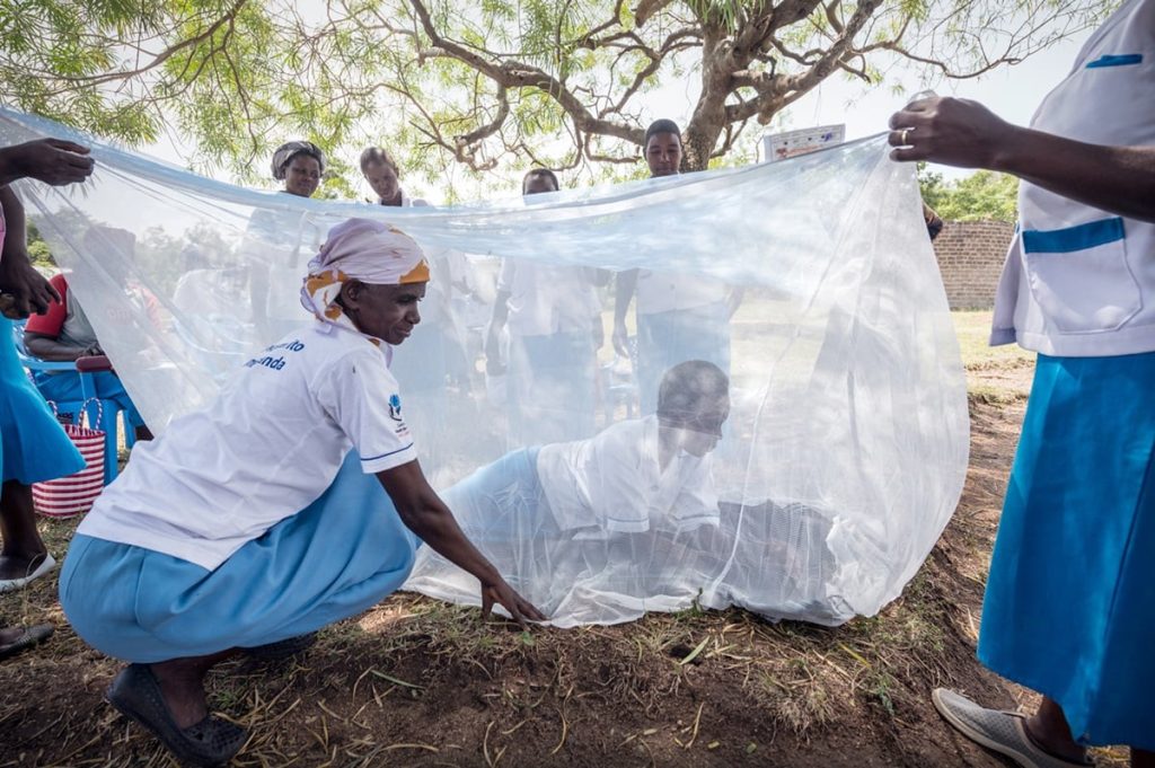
[request] Length of the straight line joining the light blue skirt at (244, 584) and the white t-shirt with logo at (257, 448)? Measure in cm. A rough figure will do. Number only.
[reply] 22
[request] Which is nearer to us in this shot, the sandal on foot at (165, 727) or the striped tote bag at (79, 483)?
[reply] sandal on foot
